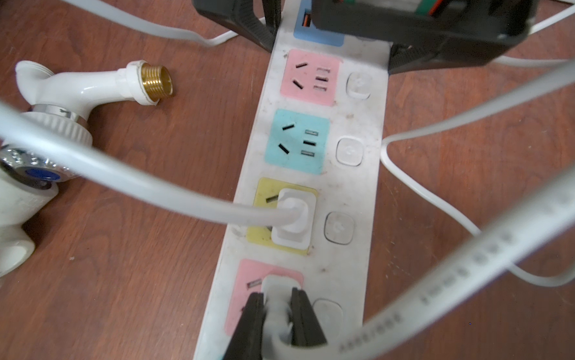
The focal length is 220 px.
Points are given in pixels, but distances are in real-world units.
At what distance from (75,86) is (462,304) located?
281 mm

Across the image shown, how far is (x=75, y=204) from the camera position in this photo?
144 millimetres

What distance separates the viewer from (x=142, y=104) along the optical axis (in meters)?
0.153

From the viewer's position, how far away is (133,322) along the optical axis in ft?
0.423

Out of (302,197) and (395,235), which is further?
(395,235)

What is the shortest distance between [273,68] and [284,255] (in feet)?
0.338

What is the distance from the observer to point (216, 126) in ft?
0.529

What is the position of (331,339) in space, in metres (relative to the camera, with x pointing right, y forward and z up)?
(0.020, 0.101, -0.069)

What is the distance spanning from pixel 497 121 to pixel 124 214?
27.8cm

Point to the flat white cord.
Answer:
[483,259]

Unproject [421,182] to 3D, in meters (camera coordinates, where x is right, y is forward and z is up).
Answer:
(0.094, 0.157, -0.002)

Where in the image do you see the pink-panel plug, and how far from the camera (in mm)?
[275, 283], 103 mm

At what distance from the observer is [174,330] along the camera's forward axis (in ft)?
0.423

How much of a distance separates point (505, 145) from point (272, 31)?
18.4 centimetres

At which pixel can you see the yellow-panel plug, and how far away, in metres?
(292, 219), 0.102 metres

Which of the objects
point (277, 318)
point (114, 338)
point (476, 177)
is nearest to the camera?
point (277, 318)

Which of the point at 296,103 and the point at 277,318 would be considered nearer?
the point at 277,318

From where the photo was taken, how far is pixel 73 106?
141 millimetres

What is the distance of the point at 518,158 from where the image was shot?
0.164m

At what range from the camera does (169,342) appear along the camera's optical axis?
0.127 meters
